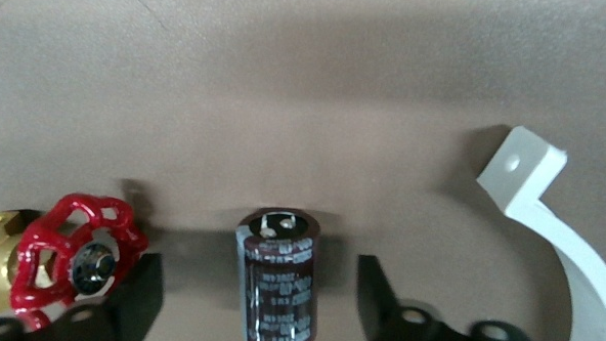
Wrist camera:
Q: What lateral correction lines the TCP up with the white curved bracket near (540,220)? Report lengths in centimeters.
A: right: 9.1 centimeters
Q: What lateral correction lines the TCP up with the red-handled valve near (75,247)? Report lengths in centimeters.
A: left: 5.8 centimeters
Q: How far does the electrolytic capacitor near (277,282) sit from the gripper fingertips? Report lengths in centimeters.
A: about 3.4 centimeters
